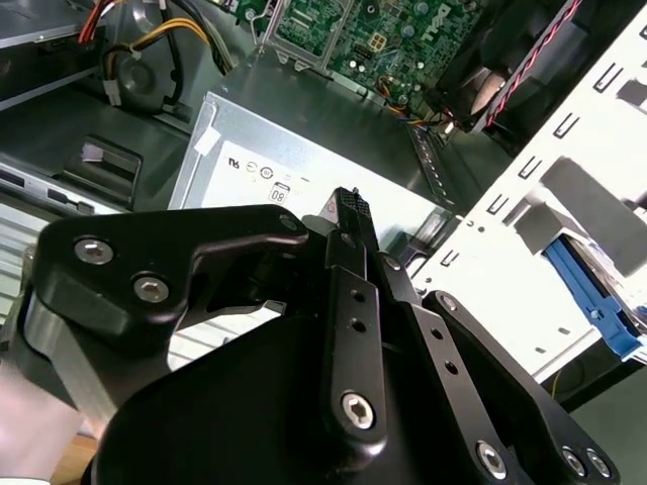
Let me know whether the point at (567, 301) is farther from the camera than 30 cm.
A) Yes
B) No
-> A
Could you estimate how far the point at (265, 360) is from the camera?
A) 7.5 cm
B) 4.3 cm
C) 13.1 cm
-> A
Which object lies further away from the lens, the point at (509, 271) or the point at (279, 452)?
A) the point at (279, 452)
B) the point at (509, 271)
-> B
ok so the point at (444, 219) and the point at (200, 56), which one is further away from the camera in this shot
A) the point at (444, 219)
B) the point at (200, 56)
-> B
